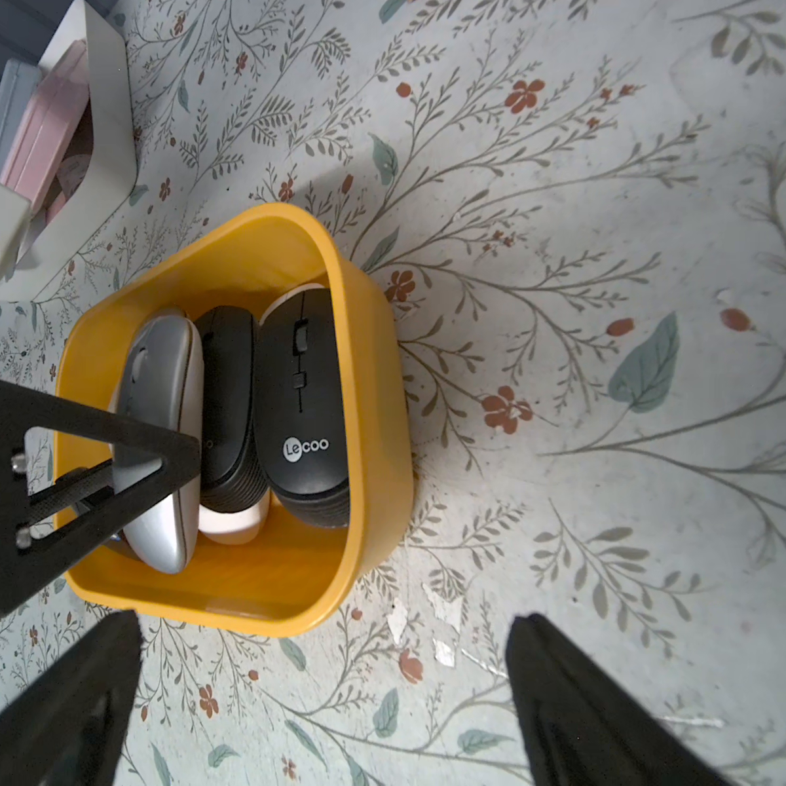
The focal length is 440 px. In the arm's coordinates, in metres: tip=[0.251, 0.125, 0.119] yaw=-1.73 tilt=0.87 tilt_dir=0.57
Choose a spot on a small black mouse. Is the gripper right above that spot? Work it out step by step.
Small black mouse: at (236, 484)
Spot straight below the gripper: (499, 551)
Gap right in the picture: about -0.103 m
Gap up in the picture: about 0.023 m
Picture right, in the arm's axes = (cos(yaw), sin(yaw)) = (cos(-1.73), sin(-1.73)) = (-0.159, -0.987)
Picture up, in the arm's axes = (-sin(yaw), cos(yaw)) = (0.987, -0.159)
Move = gap right * picture right + gap up * picture up = -0.103 * (-0.159, -0.987) + 0.023 * (0.987, -0.159) = (0.039, 0.098) m
Goal = tip + move = (0.251, 0.125) + (0.039, 0.098) = (0.290, 0.223) m
Length of the move = sqrt(0.039^2 + 0.098^2) = 0.105 m
Lined up (within 0.02 m)? 0.105 >= 0.02, so no
